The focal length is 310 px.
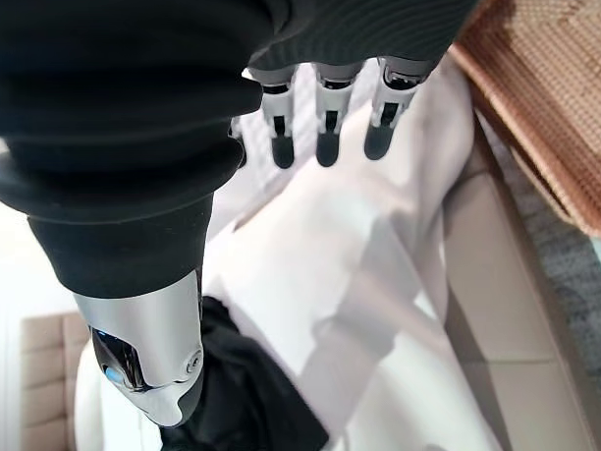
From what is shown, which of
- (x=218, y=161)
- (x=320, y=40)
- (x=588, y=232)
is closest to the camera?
(x=218, y=161)

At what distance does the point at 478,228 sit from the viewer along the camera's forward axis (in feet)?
1.338

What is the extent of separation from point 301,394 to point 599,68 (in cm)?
54.1

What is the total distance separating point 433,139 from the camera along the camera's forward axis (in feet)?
1.409

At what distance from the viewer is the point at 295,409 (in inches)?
12.96

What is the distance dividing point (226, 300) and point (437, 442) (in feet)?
1.040

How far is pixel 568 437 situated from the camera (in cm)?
33.9

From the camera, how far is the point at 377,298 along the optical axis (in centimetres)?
36.9

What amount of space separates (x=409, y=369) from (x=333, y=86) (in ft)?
1.099

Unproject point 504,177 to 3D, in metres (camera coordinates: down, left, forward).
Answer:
(-0.063, -0.269, 0.427)

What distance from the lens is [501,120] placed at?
0.437 metres

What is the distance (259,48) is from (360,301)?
33.6 centimetres

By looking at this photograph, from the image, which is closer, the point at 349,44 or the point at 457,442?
the point at 349,44

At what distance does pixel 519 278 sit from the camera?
382mm

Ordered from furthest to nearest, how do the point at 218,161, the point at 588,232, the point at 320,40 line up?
the point at 588,232
the point at 320,40
the point at 218,161

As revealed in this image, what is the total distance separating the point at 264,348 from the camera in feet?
1.315

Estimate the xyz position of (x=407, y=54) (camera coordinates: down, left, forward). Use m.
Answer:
(-0.056, -0.035, 0.105)

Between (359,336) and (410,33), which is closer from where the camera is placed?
(410,33)

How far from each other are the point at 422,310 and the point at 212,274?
0.333 m

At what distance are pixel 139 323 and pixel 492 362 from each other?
0.434 meters

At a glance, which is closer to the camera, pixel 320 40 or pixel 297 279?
pixel 320 40

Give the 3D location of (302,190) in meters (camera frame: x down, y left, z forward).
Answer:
(-0.050, -0.004, 0.436)

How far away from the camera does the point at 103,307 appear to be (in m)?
0.060
